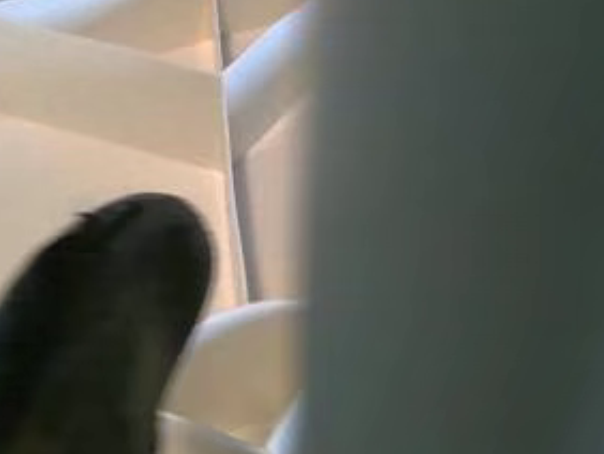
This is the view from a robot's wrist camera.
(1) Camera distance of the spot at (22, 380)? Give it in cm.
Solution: Roughly 6.7 centimetres
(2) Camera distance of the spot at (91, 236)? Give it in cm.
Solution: Roughly 8.5 centimetres
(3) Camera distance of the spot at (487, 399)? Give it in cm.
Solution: Roughly 8.3 centimetres
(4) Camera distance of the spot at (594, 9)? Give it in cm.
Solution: Roughly 7.9 centimetres
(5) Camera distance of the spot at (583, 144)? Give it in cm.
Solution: Roughly 7.1 centimetres
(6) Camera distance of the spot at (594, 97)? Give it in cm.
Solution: Roughly 6.8 centimetres
